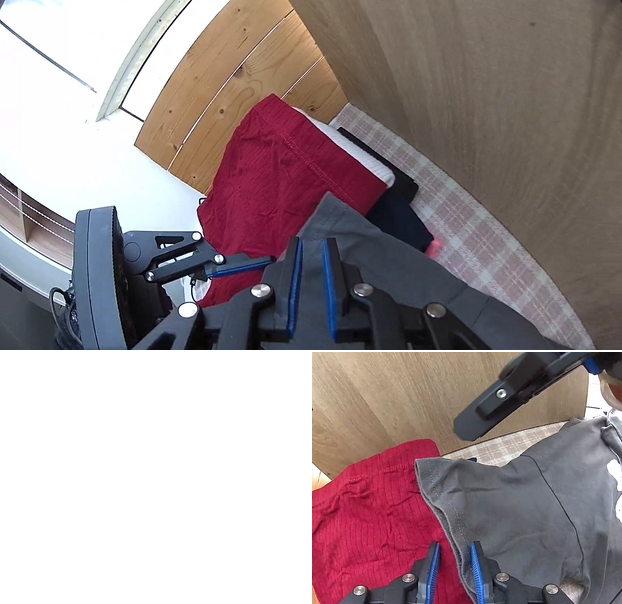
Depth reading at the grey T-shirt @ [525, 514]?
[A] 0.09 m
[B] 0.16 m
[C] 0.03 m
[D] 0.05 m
[B]
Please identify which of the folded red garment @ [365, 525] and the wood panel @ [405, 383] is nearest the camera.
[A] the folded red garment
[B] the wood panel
[A]
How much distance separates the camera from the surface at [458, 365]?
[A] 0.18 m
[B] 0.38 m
[A]
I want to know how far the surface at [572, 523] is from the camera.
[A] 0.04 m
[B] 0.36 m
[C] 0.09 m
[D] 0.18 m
[D]
